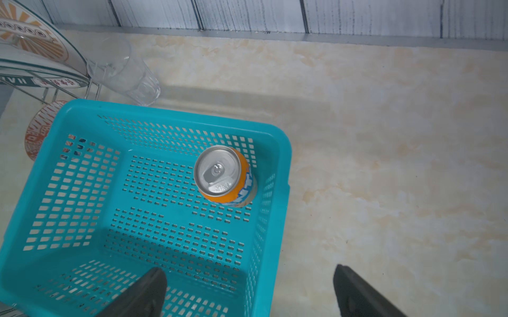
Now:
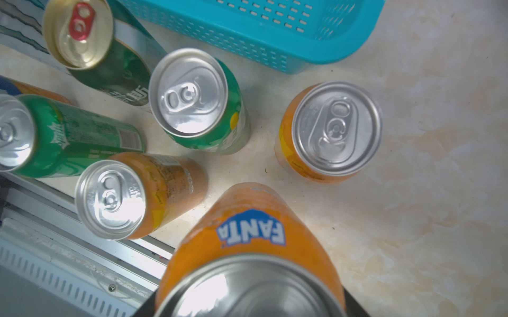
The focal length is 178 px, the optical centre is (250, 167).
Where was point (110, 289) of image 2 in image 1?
out of view
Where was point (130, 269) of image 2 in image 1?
out of view
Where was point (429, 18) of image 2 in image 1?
[332, 249]
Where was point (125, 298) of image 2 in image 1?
out of view
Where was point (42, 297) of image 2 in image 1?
out of view
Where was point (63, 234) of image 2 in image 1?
out of view
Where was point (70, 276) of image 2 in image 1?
out of view
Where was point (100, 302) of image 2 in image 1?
out of view
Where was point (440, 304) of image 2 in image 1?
out of view
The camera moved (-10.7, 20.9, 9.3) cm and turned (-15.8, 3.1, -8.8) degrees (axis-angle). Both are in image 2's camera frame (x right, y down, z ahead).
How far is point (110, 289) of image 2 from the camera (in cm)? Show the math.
Same point in image 1: out of view, so can't triangulate
Depth by eye ≈ 24.9 cm
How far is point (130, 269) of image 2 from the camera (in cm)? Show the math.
Same point in image 1: out of view, so can't triangulate
Depth by eye ≈ 25.0 cm
